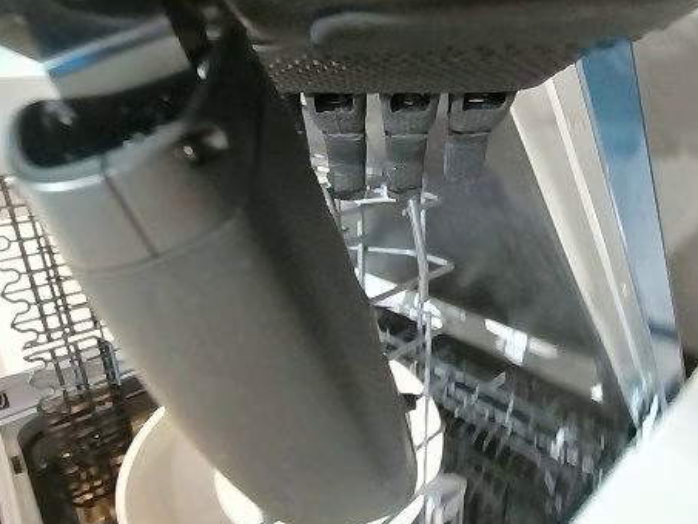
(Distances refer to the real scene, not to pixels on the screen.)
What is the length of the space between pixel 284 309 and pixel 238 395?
0.051 ft

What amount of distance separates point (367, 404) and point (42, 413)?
2.194ft

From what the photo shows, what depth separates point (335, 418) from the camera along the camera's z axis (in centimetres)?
7.6

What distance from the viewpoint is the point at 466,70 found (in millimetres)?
81

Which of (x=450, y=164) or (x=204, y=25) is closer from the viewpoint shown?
(x=204, y=25)

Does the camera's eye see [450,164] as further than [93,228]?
Yes

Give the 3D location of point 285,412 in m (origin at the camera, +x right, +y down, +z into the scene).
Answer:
(-0.010, 0.023, 0.071)

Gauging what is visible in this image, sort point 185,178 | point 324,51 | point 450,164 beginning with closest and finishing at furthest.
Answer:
point 185,178, point 324,51, point 450,164

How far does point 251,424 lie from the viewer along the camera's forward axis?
0.072 meters

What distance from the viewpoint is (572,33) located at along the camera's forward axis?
0.065m

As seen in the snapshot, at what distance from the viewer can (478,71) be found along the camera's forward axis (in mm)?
81

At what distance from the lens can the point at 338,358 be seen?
0.241 ft

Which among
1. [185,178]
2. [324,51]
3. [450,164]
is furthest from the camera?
[450,164]

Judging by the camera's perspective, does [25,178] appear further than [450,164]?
No

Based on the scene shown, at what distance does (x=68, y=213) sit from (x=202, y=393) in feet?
0.097

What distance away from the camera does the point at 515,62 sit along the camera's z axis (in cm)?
7.7

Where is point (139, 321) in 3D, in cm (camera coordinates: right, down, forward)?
(-2.7, 0.8, 6.1)

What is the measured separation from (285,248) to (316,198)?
0.48 inches

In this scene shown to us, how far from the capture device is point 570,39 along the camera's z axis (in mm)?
66

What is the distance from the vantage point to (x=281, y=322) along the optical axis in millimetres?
64

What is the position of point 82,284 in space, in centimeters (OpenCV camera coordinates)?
(-3.5, 0.3, 6.3)

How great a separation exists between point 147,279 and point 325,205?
2.9 centimetres
